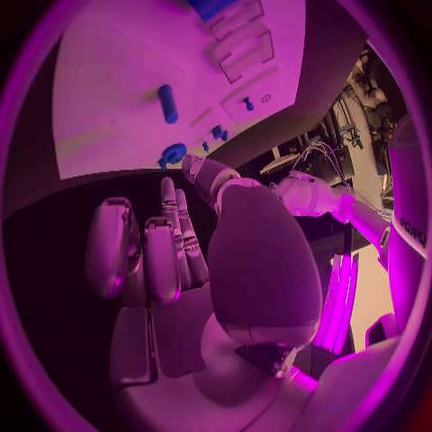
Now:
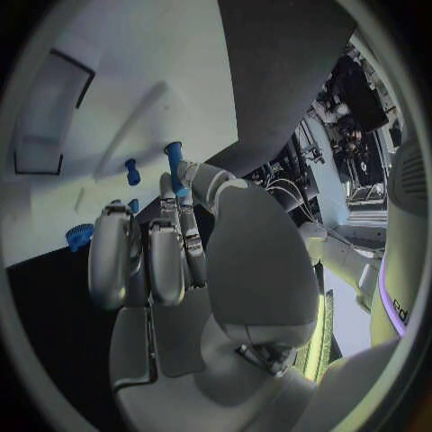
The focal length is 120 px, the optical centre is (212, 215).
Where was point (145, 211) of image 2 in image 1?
[217, 151]
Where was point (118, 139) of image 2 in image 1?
[251, 83]
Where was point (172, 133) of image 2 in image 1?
[269, 90]
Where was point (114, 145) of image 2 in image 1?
[248, 85]
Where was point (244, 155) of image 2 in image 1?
[294, 118]
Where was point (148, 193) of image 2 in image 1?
[233, 130]
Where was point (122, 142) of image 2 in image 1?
[252, 86]
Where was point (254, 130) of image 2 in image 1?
[304, 100]
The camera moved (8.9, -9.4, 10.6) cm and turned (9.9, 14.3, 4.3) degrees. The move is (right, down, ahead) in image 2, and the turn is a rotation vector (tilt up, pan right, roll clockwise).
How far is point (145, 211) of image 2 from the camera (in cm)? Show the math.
Same point in image 1: (217, 151)
Lens distortion: too large to triangulate
Depth ≈ 29.6 cm
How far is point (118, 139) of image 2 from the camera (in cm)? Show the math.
Same point in image 1: (251, 83)
Lens distortion: too large to triangulate
Depth ≈ 7.4 cm
